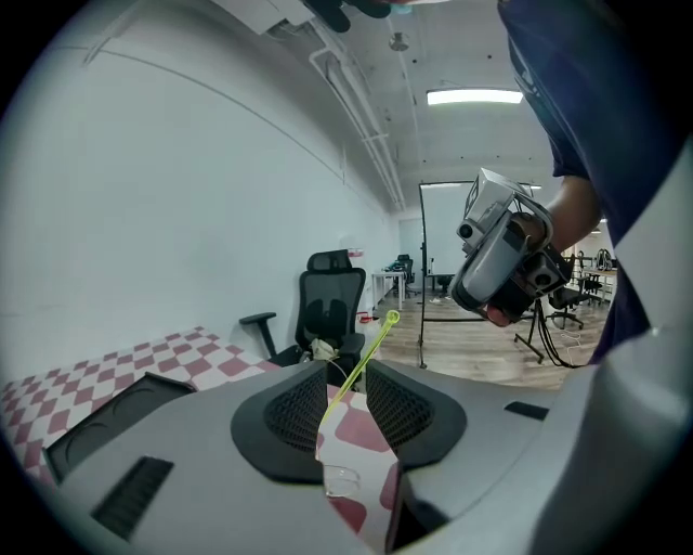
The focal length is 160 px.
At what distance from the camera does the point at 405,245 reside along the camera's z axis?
182.79 inches

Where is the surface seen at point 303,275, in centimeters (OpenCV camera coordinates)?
(-33.2, -1.7, 125.5)

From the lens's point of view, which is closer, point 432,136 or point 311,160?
point 311,160

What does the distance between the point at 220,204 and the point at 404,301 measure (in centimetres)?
369.8

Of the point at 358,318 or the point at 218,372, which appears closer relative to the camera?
the point at 218,372

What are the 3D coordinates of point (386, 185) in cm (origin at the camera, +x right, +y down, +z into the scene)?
(87.4, -202.5, 325.9)

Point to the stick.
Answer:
(363, 358)

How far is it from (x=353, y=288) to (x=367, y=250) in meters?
1.824

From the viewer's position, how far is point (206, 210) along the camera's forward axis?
632 mm

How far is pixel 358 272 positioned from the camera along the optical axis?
3.637 ft

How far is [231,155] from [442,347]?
253.4 cm

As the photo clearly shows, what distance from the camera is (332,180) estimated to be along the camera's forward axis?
179.3cm

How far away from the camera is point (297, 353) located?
0.997m

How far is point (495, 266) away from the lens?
0.094 metres

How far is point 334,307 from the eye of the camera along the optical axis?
3.577 feet

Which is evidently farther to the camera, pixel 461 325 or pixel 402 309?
pixel 402 309

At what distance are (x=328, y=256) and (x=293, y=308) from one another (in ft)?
1.564

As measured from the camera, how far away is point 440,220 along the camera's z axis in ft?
4.440
